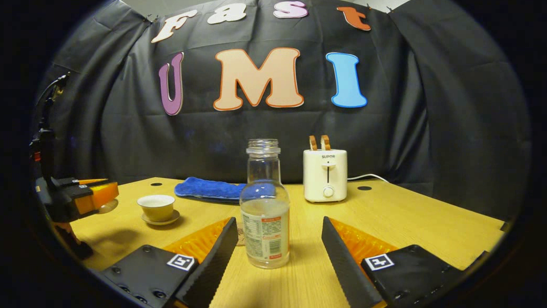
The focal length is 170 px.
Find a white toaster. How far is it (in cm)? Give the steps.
Position in the image: (324, 175)
Opposite edges: (303, 175), (347, 175)
Apparent size = 347 - 303 = 44 px
True size ≈ 13.3 cm
Depth = focal length * true size / apparent size = 170 * 13.3 / 44 = 51.4 cm
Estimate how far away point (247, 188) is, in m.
0.198
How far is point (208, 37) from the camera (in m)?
0.650
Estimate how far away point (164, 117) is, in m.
0.687
